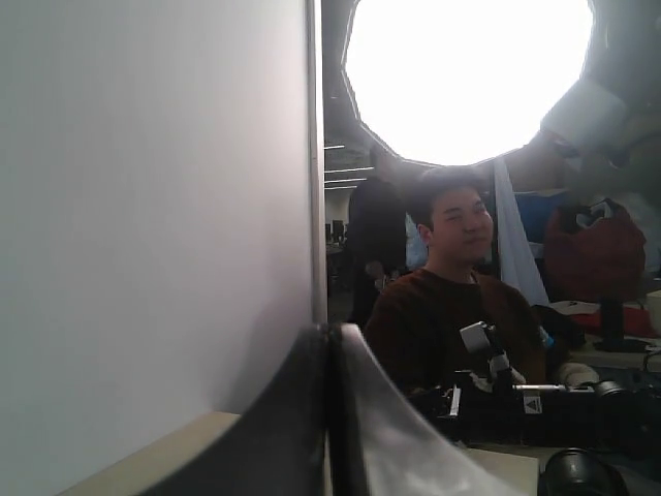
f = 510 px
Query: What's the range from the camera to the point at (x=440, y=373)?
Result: 114.5 centimeters
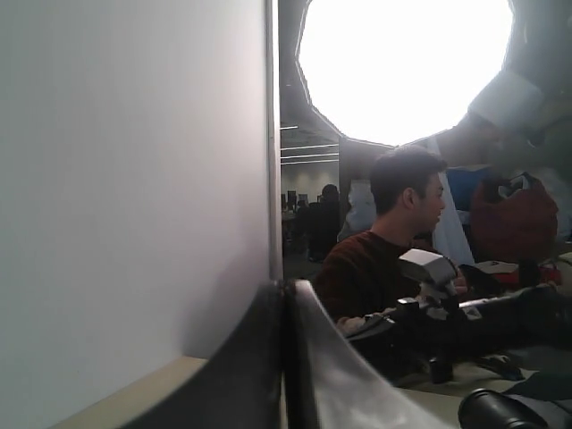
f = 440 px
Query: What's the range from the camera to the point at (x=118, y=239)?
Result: 96.0 centimeters
